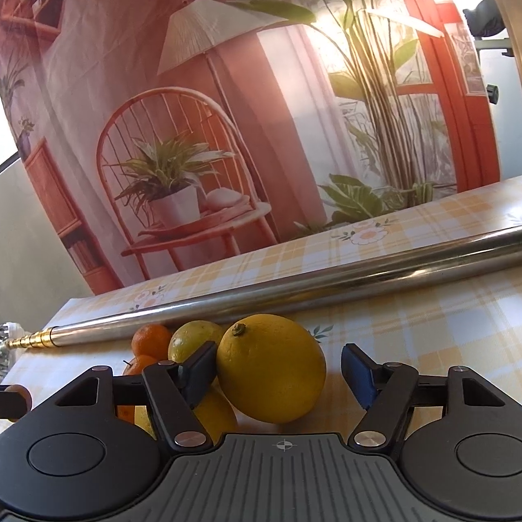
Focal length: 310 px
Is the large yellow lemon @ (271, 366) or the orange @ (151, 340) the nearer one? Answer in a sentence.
Of the large yellow lemon @ (271, 366) and the orange @ (151, 340), the camera is closer to the large yellow lemon.

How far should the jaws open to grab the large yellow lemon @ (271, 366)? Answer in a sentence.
The true width of the large yellow lemon @ (271, 366) is 1.9 inches.

